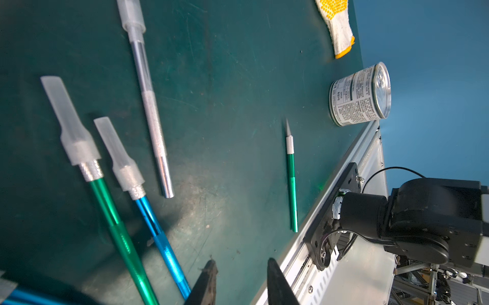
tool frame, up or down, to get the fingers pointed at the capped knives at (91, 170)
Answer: Go up.
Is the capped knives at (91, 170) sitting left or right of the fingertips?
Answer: Should be left.
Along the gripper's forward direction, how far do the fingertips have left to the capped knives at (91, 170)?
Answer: Roughly 2.0cm.
